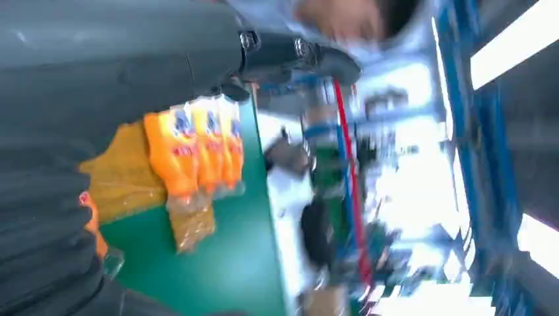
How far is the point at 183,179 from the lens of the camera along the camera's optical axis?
48.1cm

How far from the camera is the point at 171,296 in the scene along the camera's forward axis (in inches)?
18.16

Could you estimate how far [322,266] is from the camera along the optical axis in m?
1.087

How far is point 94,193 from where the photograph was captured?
36.0 centimetres

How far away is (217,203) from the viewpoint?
2.070ft

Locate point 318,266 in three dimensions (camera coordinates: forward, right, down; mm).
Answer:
(1092, 130, 417)

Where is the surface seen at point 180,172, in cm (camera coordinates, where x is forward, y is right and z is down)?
(47.3, -17.5, 2.2)

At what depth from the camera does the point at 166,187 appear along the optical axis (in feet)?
1.579

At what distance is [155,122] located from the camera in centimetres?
45.1

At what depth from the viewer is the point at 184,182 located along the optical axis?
1.591ft

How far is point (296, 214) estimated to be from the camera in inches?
44.21
